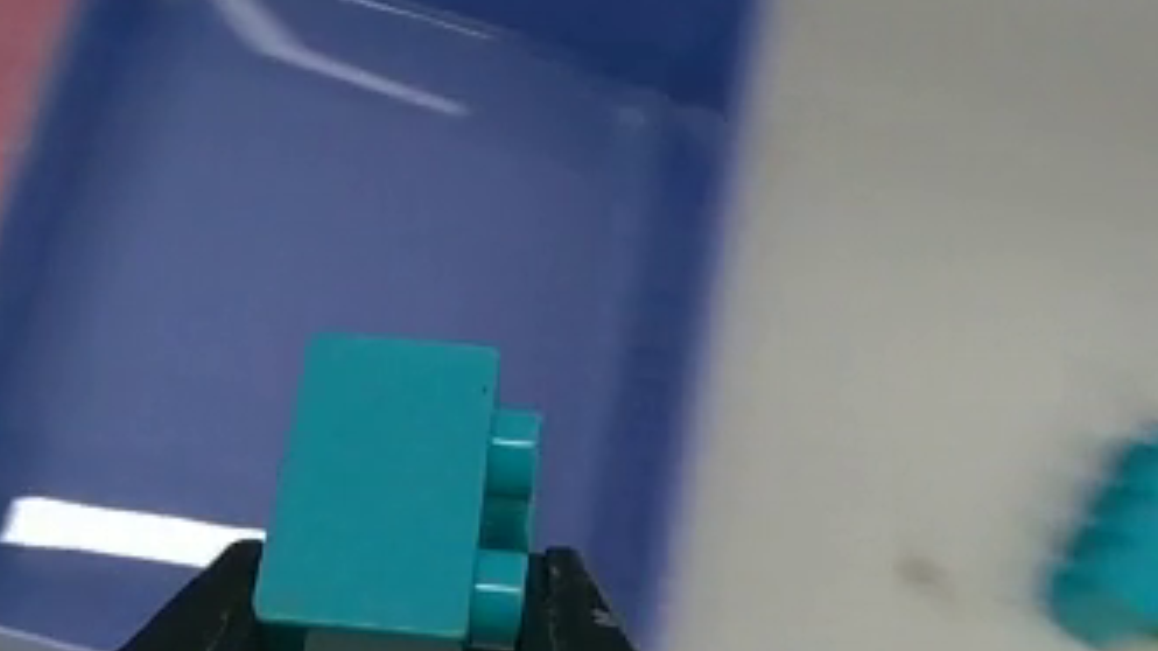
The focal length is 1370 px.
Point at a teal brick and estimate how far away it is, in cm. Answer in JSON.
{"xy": [383, 488], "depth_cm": 12.7}
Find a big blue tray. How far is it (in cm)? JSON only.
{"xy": [379, 159], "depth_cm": 39.9}
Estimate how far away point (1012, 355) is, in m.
0.417
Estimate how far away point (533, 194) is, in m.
0.403
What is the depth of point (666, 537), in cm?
30.3
